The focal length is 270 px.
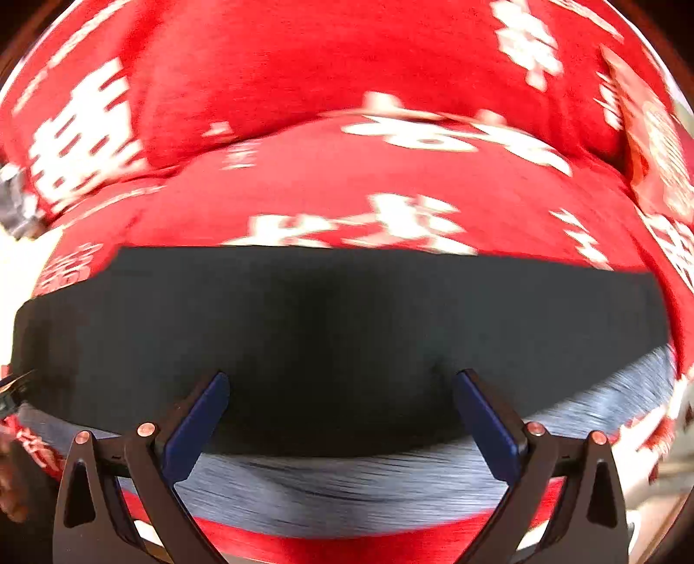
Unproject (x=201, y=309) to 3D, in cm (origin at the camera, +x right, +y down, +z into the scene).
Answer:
(-8.7, 0.9, 15.0)

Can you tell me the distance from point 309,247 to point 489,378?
0.133 meters

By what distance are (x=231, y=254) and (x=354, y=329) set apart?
95 millimetres

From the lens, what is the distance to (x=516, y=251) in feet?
0.598

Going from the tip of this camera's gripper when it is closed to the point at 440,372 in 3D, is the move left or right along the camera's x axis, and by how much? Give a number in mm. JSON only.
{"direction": "right", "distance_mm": 51}

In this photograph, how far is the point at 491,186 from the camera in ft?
0.780

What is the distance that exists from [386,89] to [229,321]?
1.267 feet

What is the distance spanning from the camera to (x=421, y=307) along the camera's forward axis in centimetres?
14.7

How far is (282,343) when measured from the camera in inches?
5.49

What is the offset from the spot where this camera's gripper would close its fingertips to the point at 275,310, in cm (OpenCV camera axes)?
(-3.9, -2.7, 1.9)

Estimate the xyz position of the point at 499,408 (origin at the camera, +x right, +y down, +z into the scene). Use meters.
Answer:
(0.056, 0.041, 0.078)

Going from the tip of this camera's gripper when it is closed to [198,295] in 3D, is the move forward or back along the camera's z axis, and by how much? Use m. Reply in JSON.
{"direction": "forward", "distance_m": 0.025}

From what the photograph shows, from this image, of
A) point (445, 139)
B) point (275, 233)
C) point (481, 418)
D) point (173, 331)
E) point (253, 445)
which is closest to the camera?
point (481, 418)

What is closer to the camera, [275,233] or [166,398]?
[166,398]

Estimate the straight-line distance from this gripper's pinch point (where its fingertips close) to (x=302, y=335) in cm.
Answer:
2.9

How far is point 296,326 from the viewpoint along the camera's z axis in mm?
144

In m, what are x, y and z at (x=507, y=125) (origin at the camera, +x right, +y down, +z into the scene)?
(0.298, -0.307, 0.341)

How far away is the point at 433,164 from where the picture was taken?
10.40 inches

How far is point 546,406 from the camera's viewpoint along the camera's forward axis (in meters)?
0.118

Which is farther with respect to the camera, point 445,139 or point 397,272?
point 445,139

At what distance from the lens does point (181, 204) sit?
262 mm

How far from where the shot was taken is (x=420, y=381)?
130mm

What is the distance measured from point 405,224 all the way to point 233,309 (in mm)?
142

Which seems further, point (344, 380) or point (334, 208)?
point (334, 208)

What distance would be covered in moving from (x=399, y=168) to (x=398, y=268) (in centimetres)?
15.8

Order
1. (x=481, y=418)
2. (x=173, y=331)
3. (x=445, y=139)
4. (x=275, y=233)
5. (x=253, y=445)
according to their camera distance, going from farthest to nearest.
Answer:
(x=445, y=139) > (x=275, y=233) > (x=173, y=331) > (x=253, y=445) > (x=481, y=418)

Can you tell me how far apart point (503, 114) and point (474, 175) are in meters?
0.236
